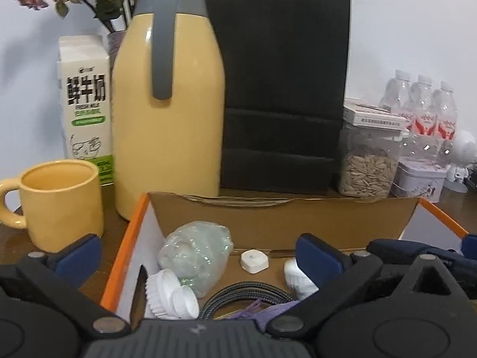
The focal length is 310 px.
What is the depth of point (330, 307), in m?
0.063
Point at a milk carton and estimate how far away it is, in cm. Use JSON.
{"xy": [84, 71], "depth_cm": 39.8}
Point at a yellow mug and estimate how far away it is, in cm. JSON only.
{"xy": [59, 193], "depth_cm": 27.4}
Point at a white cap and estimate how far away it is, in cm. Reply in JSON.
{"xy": [254, 261], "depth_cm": 29.2}
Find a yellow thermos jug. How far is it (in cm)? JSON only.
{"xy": [168, 73], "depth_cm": 28.0}
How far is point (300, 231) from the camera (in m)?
0.310
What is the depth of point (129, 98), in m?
0.318
